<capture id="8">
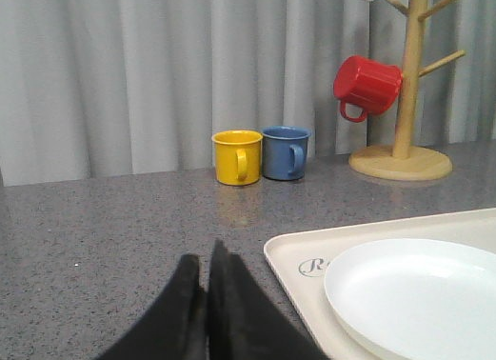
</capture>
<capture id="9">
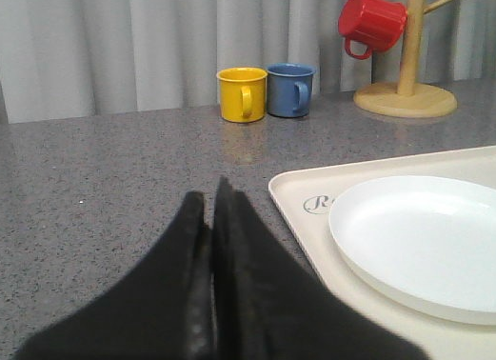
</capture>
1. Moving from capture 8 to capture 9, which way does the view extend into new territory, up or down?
Down
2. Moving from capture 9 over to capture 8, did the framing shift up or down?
Up
